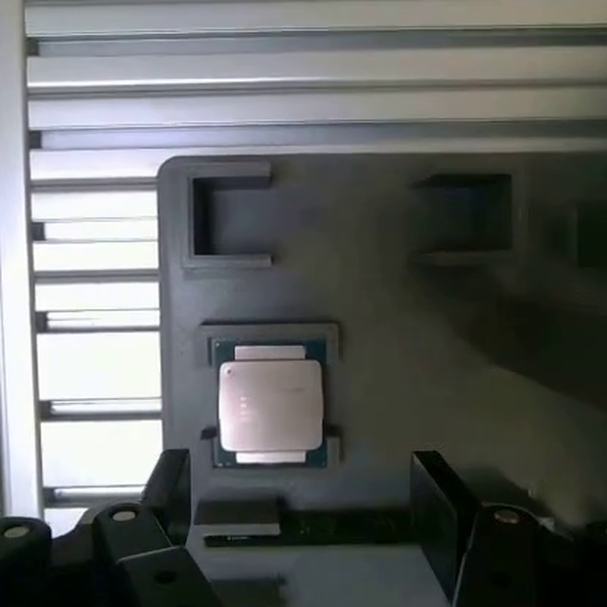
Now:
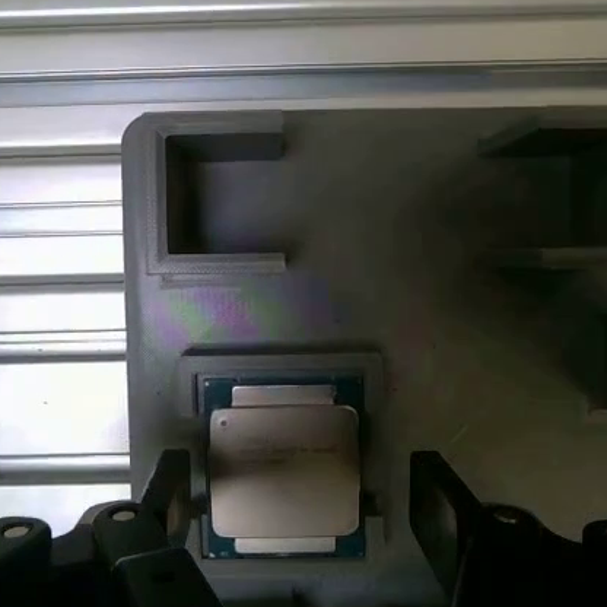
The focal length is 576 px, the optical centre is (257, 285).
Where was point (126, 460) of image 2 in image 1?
[158, 402]
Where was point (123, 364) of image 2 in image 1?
[157, 333]
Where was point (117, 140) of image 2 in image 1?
[154, 174]
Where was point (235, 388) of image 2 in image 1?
[237, 348]
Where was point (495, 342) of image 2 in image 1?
[419, 317]
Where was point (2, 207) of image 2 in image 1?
[71, 221]
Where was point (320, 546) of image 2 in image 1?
[295, 457]
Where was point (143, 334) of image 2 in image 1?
[172, 311]
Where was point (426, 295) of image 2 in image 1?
[371, 284]
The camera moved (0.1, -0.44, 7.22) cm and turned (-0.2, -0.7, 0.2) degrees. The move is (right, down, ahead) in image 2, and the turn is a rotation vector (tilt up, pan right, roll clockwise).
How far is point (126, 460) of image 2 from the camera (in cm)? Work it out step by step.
In image 1: (158, 402)
Lens distortion: small
With the camera's turn undone = (158, 402) rotated by (0.2, 0.7, -0.2) degrees = (166, 400)
Shift in y = 400 - 460 = -60 px
Pixels from centre = 400 - 285 = 115 px
Depth = (focal length * move down - pixels from centre * move ahead) / shift = (576 * (-0.44) - 115 * 7.22) / (-60) = (-253.44 - 830.3) / (-60) = -1083.74 / (-60) = 18.1 cm
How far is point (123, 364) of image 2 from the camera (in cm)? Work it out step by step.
In image 1: (157, 333)
Lens distortion: small
With the camera's turn undone = (157, 333) rotated by (0.2, 0.7, -0.2) degrees = (164, 331)
Shift in x = 164 - 123 = 41 px
Pixels from centre = 164 - 257 = -93 px
Depth = (focal length * move right - pixels from centre * move ahead) / shift = (576 * 0.1 - (-93) * 7.22) / 41 = (57.6 - (-671.46)) / 41 = 729.06 / 41 = 17.8 cm
